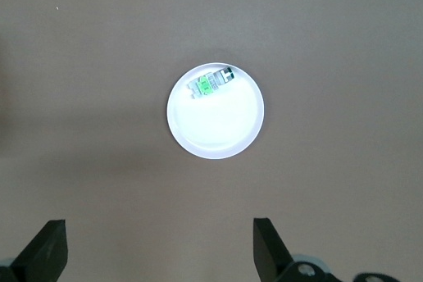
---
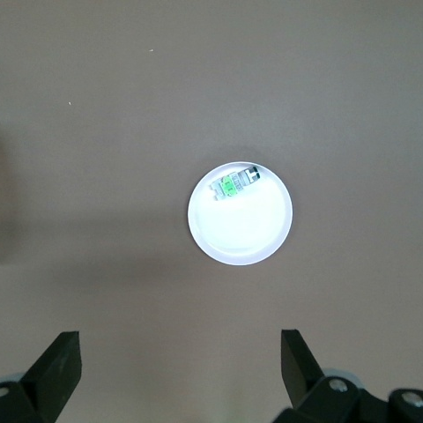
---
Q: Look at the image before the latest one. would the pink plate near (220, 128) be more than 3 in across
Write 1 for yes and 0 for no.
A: 1
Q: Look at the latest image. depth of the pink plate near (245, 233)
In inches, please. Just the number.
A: 24.4
